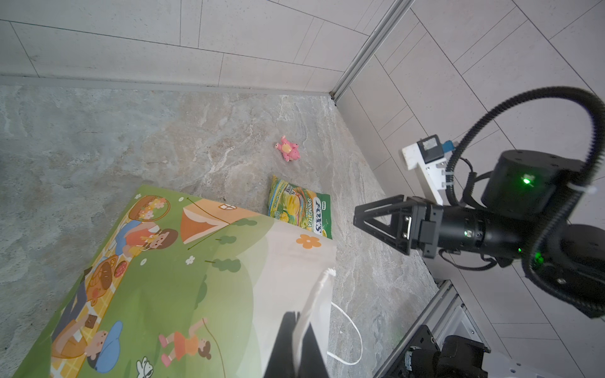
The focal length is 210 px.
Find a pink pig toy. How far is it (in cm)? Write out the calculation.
Position in the image: (288, 148)
Edge pixels: (281, 140), (297, 159)
Size in pixels = √((297 - 281)² + (159 - 140)²) = 25 px
Actual size ≈ 6.4 cm
Depth = focal length · actual size / size in pixels = 210 · 6.4 / 25 = 53.8 cm
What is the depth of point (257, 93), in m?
0.595
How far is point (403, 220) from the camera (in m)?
0.299
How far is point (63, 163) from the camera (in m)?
0.328
